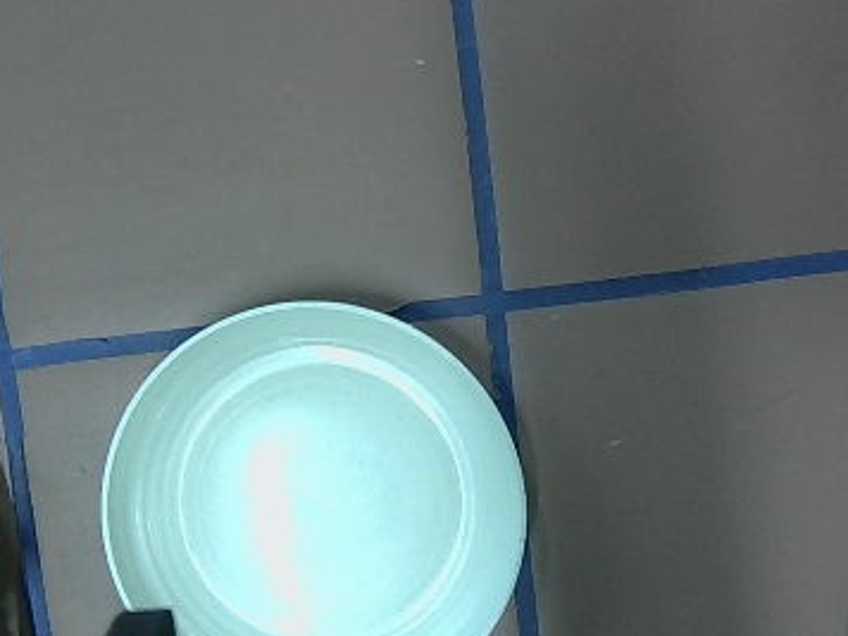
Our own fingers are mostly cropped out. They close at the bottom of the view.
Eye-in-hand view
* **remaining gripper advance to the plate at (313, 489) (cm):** 35.6
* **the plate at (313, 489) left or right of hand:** left
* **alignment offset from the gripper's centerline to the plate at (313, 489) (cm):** left by 7.5 and down by 9.8
